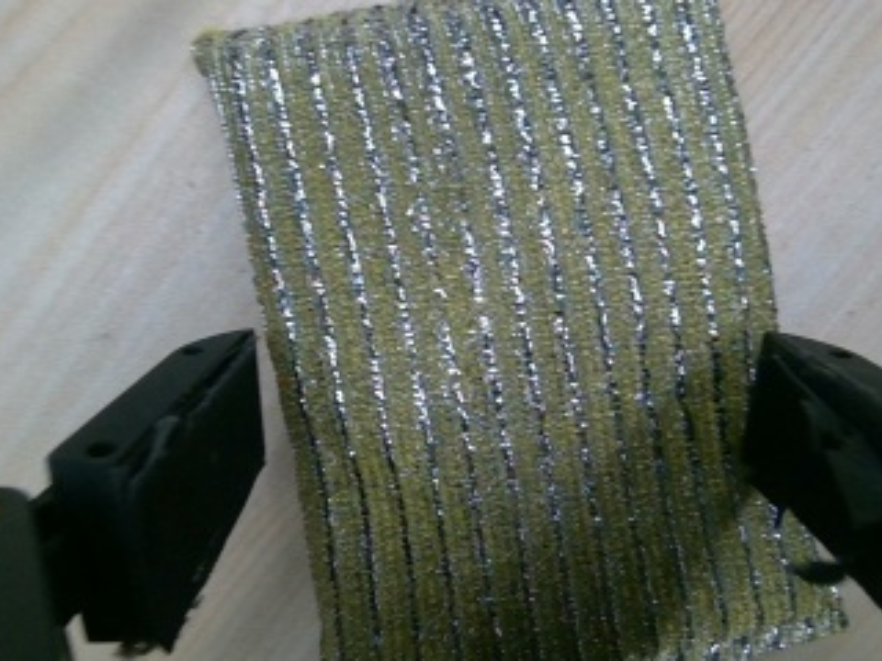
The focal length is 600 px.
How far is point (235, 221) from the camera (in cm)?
11.3
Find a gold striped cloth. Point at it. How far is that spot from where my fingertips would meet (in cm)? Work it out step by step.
Where the fingertips would meet: pixel (506, 370), depth ≈ 11.4 cm
Gold striped cloth: pixel (489, 144), depth ≈ 10.4 cm
Ahead = object depth - fingertip depth = 10.4 - 11.4 = -1.0 cm
Right of the fingertips ≈ -0.4 cm
Down from the fingertips ≈ -4.0 cm
Total distance = √(ahead² + right² + down²) = √((-1.0)² + (-0.4)² + (-4.0)²) = 4.1 cm
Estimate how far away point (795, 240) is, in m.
0.12
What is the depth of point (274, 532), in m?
0.11
